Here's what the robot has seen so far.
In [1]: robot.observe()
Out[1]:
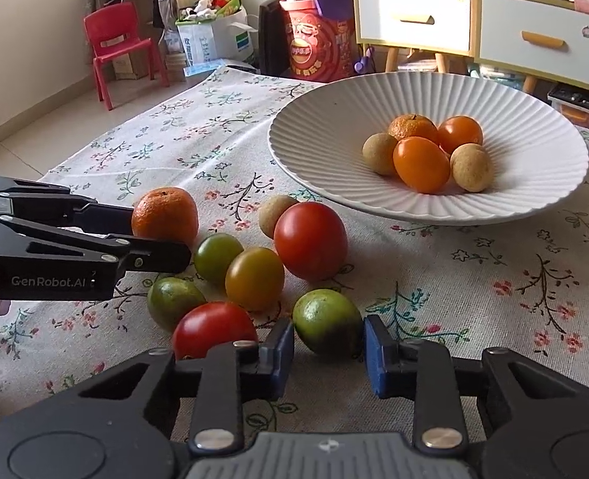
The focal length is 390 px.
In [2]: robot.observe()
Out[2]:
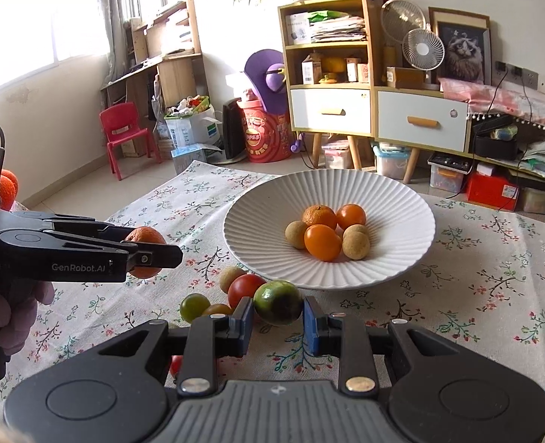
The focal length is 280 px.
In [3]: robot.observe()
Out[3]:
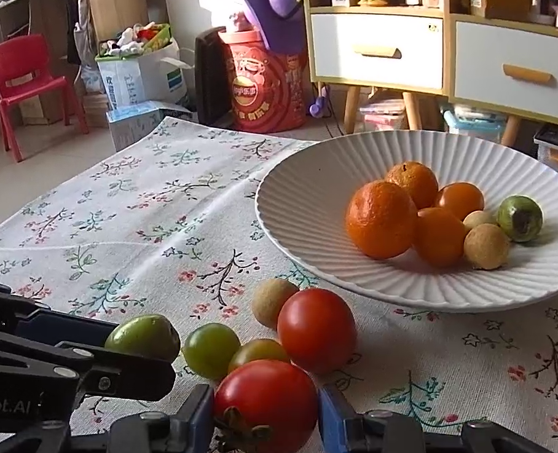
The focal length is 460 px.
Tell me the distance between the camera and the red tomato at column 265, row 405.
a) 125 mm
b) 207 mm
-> a)
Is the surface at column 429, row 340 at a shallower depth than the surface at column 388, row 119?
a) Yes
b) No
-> a)
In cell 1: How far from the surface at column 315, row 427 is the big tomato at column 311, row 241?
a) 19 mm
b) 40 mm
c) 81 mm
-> c)
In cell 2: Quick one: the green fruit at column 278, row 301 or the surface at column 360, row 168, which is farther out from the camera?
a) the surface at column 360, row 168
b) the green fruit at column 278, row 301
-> a)
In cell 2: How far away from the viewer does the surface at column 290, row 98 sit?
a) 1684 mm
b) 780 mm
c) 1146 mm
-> c)
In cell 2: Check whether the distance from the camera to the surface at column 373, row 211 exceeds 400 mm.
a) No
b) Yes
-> a)
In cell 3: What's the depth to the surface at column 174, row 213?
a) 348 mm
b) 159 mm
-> a)
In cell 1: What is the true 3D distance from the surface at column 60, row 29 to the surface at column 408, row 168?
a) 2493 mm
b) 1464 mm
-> a)
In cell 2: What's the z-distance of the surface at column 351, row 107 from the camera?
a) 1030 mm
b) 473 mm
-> a)
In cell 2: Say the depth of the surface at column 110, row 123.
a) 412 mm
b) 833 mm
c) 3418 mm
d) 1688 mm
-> d)
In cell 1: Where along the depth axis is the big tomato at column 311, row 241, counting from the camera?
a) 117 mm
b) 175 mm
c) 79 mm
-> b)
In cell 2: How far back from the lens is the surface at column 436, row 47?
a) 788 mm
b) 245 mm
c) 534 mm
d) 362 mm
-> a)
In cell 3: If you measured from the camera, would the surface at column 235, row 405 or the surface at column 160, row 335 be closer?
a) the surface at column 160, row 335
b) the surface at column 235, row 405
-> b)
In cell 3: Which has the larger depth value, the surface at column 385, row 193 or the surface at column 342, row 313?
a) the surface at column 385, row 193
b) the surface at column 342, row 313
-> a)
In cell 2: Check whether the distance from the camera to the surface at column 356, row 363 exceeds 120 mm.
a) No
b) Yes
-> a)
